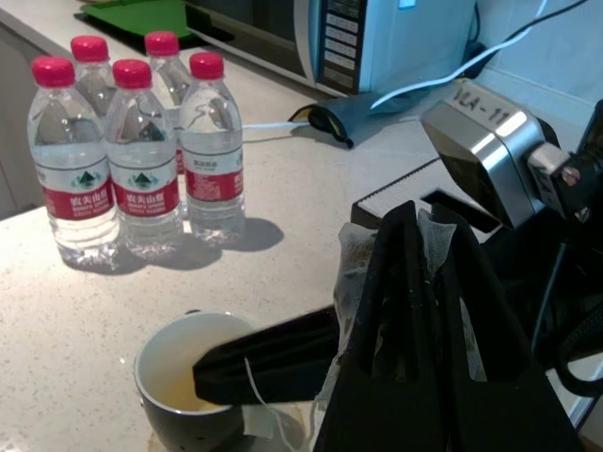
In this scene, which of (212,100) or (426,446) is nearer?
(426,446)

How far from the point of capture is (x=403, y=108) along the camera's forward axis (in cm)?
92.0

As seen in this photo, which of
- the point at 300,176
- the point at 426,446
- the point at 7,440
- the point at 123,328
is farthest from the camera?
the point at 300,176

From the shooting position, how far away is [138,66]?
19.46 inches

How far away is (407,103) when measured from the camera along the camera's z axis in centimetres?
92.8

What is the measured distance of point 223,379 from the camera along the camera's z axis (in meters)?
0.307

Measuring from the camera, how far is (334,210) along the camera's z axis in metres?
0.678

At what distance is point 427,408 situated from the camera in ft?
0.236

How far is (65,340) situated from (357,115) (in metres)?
0.506

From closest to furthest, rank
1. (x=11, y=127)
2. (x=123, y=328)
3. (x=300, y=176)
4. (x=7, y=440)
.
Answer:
(x=7, y=440), (x=123, y=328), (x=300, y=176), (x=11, y=127)

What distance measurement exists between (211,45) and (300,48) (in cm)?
31.7

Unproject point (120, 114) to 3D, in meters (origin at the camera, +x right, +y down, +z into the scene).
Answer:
(-0.163, -0.101, 0.506)

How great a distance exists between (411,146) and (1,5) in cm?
99.5

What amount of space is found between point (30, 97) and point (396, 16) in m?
1.004

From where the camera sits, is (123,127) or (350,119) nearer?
(123,127)

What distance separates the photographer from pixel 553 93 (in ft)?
3.028

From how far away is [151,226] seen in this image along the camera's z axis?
1.856 ft

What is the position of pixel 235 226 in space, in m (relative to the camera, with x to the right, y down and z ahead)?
(-0.074, 0.000, 0.616)

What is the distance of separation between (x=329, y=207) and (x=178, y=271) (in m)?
0.210

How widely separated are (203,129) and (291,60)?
0.443 meters

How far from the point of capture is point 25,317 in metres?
0.525

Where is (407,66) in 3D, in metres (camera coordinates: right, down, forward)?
(0.181, -0.274, 0.890)

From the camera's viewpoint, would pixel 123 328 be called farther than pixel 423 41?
No
